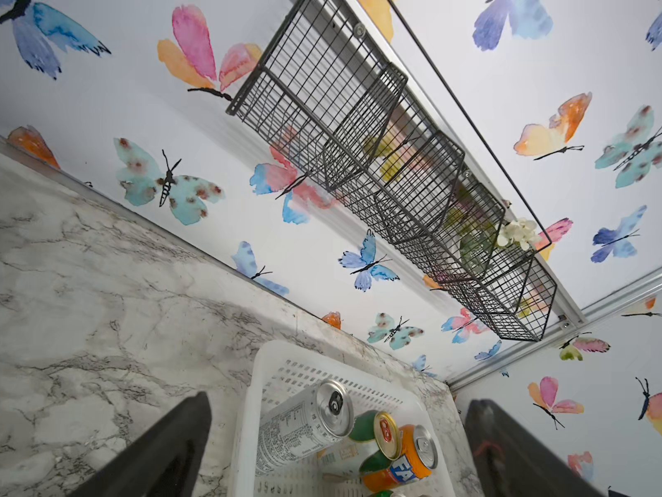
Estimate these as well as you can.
Operator: Has the spot at pixel (70, 272) got more than 20 inches of space between it and the camera?
(A) No
(B) Yes
Robot: A
Operator: The spot at pixel (130, 310) and the spot at pixel (610, 293): how much farther off is the second one?
(A) 12.7 inches
(B) 25.9 inches
(C) 6.3 inches
Robot: A
Operator: Which one is more distant from the lens: the spot at pixel (460, 310) or the spot at pixel (434, 479)?
(A) the spot at pixel (434, 479)
(B) the spot at pixel (460, 310)
Robot: B
Operator: depth from camera for the spot at pixel (476, 340)
(A) 16.9 inches
(B) 29.4 inches
(C) 89.7 inches
(D) 51.4 inches
Robot: B
Operator: Calculate the distance from the spot at pixel (460, 310) to the spot at pixel (602, 444).
(A) 10.7 inches
(B) 16.0 inches
Robot: B
